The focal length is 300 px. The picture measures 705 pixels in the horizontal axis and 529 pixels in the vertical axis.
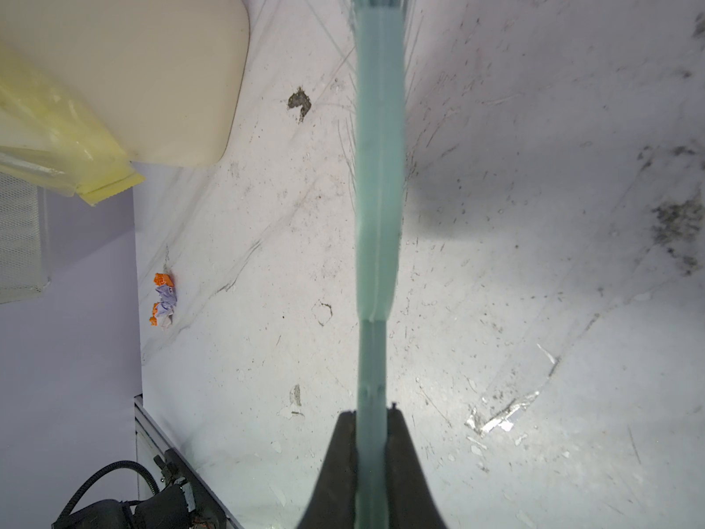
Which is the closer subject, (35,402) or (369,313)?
(369,313)

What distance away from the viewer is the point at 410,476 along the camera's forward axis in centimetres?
6.8

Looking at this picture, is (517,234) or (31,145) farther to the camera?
(31,145)

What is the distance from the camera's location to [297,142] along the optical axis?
0.860 feet

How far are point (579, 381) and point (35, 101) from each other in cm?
37.9

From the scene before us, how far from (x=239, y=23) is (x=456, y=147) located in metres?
0.263

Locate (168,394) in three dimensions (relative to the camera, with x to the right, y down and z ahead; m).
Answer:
(-0.308, 0.204, 0.526)

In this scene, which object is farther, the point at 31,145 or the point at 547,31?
the point at 31,145

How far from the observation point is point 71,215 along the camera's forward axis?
584 millimetres

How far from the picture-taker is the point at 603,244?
0.126 m

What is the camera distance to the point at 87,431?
632 mm

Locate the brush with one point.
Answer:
(380, 183)

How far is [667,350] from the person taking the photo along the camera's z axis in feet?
0.377

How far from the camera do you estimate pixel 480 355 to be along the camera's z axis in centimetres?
16.6

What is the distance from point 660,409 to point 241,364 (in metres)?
0.348

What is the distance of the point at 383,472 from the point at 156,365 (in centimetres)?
62.2

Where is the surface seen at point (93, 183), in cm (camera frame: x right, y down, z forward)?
(-22.5, -6.6, 26.9)

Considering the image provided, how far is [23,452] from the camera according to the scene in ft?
1.875
